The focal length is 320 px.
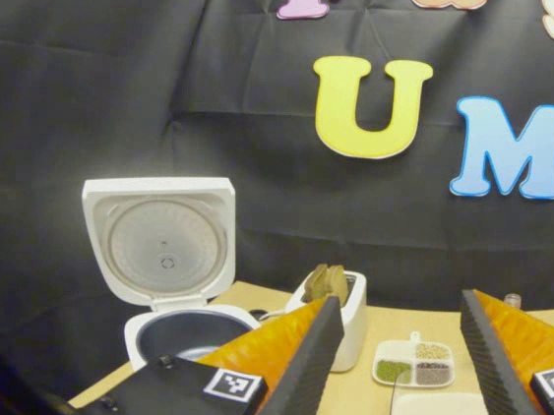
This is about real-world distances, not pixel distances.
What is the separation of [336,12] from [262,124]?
482 mm

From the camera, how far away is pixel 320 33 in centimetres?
85.8

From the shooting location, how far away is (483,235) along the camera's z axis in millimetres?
769

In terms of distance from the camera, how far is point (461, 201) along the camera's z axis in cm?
78.1

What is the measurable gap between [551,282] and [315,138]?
36.24 inches

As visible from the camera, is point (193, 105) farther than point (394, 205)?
Yes

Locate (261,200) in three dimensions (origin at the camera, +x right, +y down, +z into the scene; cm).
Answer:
(-5.3, -2.6, 104.3)

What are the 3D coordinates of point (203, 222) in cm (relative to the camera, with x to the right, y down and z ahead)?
(-13.1, 3.2, 54.4)

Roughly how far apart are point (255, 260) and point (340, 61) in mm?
795

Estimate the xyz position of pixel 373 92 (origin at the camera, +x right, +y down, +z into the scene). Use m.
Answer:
(0.269, -0.383, 0.832)

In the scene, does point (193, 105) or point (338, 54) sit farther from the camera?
point (193, 105)

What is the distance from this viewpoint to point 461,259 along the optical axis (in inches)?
32.20

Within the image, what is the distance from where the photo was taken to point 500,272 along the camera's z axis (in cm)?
76.0

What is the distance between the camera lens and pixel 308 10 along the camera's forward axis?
0.864 metres

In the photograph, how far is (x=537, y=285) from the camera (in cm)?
70.1

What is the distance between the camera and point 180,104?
1.103 meters

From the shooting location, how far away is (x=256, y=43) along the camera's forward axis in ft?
3.114

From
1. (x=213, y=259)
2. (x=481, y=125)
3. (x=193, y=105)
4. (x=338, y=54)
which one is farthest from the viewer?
(x=193, y=105)

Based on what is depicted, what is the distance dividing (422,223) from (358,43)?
25.98 inches

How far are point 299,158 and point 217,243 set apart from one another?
0.489 m

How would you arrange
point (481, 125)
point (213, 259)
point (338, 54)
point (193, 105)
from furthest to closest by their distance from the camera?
point (193, 105), point (338, 54), point (481, 125), point (213, 259)

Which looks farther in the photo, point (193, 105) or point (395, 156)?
point (193, 105)

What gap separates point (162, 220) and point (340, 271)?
0.399 metres
